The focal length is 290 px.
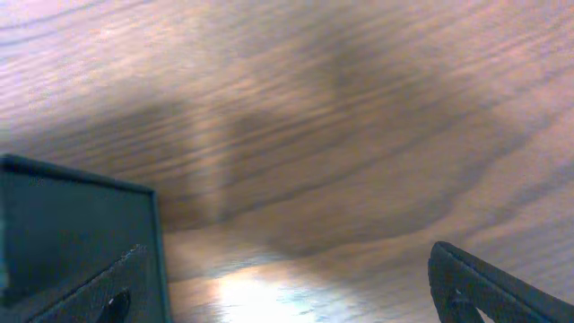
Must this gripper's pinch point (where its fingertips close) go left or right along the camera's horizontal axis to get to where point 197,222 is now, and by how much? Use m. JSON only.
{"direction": "left", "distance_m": 0.046}

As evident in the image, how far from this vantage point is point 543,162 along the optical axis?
14.1 centimetres

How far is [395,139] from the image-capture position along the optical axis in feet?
0.498

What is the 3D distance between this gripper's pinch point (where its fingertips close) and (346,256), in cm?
5.8

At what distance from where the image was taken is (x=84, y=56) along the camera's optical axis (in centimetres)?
18.7

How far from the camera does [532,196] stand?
138 millimetres

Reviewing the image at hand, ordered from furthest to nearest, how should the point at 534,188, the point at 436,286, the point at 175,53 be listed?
1. the point at 175,53
2. the point at 534,188
3. the point at 436,286

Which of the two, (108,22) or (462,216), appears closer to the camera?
(462,216)

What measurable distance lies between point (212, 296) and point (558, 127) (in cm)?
19.3

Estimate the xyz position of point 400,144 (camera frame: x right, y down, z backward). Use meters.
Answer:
(0.060, -0.008, -0.151)

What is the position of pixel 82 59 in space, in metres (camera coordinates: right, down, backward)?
(-0.130, -0.065, -0.187)

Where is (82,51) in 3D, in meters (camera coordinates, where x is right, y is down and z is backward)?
(-0.131, -0.071, -0.188)

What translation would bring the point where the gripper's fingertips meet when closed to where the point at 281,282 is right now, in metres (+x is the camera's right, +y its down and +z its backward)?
(-0.001, 0.026, -0.049)

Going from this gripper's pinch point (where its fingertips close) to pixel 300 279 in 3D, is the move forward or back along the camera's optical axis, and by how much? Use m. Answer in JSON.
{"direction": "forward", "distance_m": 0.048}

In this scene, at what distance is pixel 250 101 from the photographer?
16.6 centimetres

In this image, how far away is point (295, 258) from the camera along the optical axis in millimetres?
145

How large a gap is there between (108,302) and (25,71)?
7.63 inches

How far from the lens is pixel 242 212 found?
154 millimetres

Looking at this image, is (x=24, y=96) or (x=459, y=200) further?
(x=24, y=96)

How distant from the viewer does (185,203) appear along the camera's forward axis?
158mm

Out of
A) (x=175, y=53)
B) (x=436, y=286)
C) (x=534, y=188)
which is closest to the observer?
(x=436, y=286)

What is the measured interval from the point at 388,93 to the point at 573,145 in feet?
0.298

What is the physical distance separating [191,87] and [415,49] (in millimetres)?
130

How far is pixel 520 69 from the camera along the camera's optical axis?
15.2 cm

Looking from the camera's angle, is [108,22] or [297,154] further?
[108,22]

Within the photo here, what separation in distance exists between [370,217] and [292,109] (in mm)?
71

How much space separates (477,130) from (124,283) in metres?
0.167
